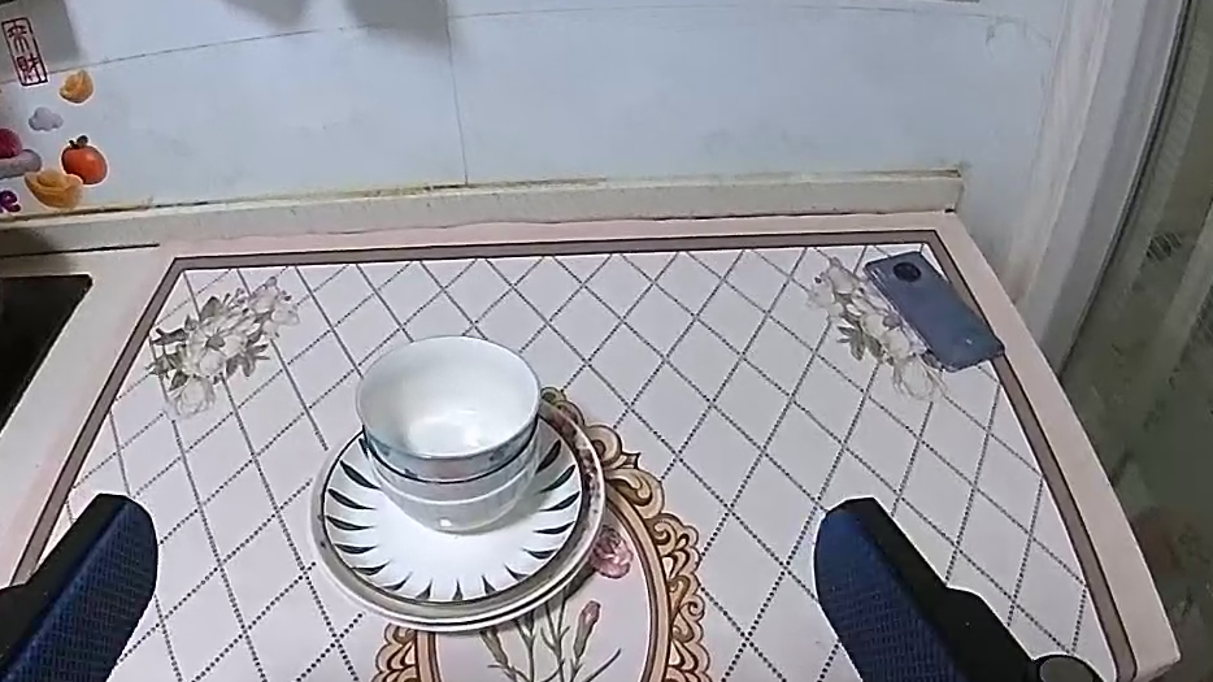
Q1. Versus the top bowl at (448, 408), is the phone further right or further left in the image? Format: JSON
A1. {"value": "right"}

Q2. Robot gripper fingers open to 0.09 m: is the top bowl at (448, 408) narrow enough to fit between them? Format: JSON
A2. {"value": false}

